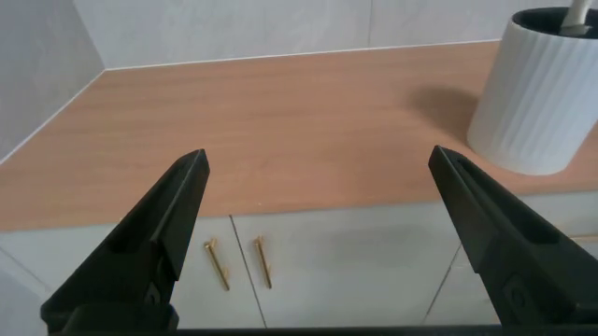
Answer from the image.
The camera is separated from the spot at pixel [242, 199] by 44.8 cm.
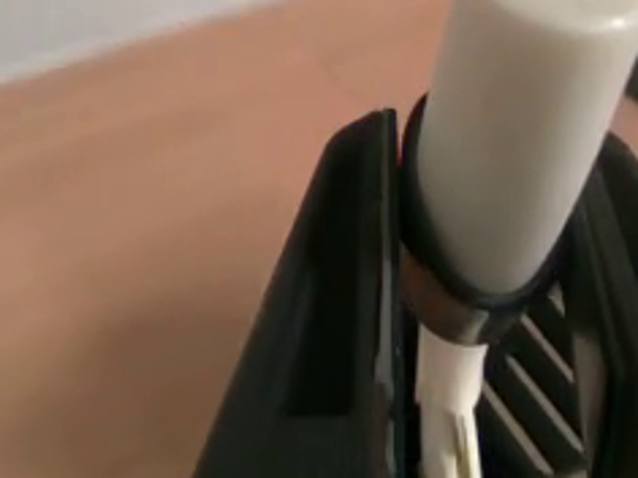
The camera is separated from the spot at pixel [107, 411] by 50.5 cm.
